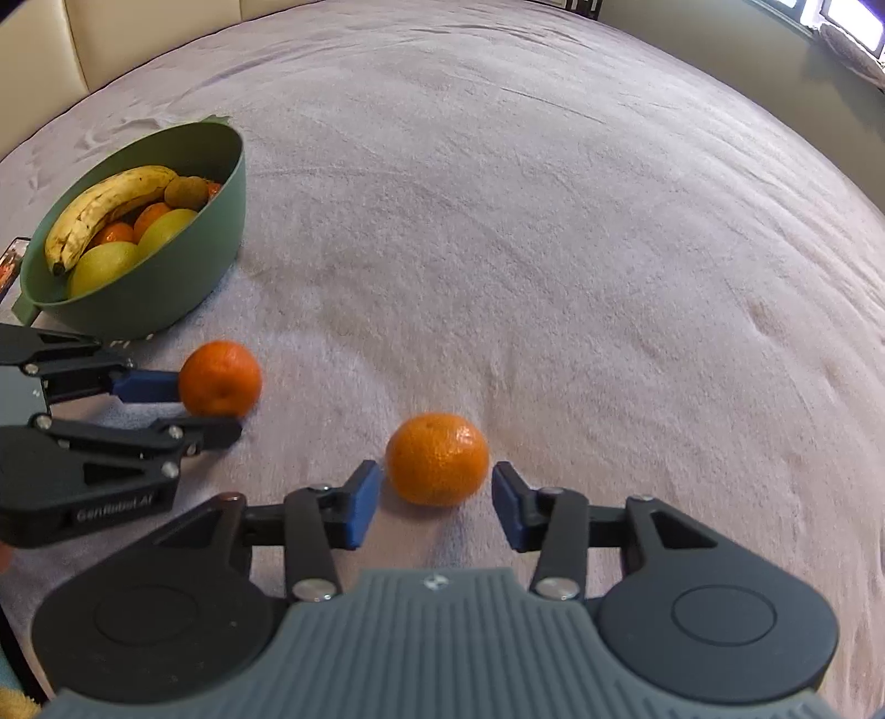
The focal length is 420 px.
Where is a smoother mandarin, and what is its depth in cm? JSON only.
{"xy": [436, 459], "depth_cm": 15.7}
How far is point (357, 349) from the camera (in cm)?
24.1
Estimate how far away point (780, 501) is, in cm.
19.6
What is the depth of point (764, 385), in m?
0.24
